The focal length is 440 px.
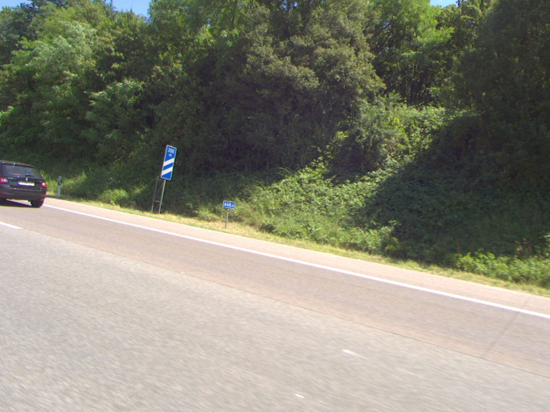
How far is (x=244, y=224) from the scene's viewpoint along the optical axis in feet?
63.7

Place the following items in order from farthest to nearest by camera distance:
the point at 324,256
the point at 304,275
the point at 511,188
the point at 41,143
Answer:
the point at 41,143 → the point at 511,188 → the point at 324,256 → the point at 304,275

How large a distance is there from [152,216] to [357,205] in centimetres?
883

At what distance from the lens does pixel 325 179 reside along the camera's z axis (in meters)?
20.6

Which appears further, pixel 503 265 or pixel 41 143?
pixel 41 143

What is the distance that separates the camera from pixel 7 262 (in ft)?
23.0

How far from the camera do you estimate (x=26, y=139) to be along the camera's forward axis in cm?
3529

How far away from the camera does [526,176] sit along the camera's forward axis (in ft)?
52.7

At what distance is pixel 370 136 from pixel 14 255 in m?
15.4

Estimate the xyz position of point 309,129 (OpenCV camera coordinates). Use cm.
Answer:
(181, -386, 2284)

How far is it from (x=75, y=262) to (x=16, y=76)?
41.6 m

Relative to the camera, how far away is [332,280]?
8825 mm

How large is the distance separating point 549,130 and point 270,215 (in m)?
11.6

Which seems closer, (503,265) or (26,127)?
(503,265)

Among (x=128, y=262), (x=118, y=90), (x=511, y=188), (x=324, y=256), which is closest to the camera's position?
(x=128, y=262)

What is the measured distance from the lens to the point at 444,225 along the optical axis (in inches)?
610

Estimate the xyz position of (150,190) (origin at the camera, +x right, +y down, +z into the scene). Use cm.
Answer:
(-675, -84, 2462)

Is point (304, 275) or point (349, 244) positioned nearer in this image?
point (304, 275)

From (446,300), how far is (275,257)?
4502mm

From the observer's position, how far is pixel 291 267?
9802mm

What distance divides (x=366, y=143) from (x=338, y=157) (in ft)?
7.00

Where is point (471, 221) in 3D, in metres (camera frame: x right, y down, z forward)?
(7.10, 0.55, 15.33)

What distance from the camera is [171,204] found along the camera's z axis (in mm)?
22633
